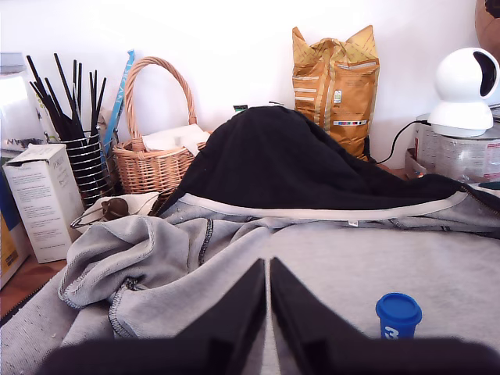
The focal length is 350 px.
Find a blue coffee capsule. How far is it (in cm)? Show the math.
Pixel: (398, 315)
Endpoints: (379, 317), (422, 312)
Size in the image = sqrt((422 - 379)^2 + (317 - 312)^2) = 43 px
Physical size: about 3.6 cm
Distance from the camera = focal length * physical size / size in the image = 350 * 3.6 / 43 = 29.3 cm
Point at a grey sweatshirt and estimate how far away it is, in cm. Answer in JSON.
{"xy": [235, 258], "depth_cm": 46.2}
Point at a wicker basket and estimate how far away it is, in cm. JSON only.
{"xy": [152, 160], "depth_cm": 62.2}
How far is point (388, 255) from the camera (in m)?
0.438
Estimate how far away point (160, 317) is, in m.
0.358
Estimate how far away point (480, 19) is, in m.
0.611
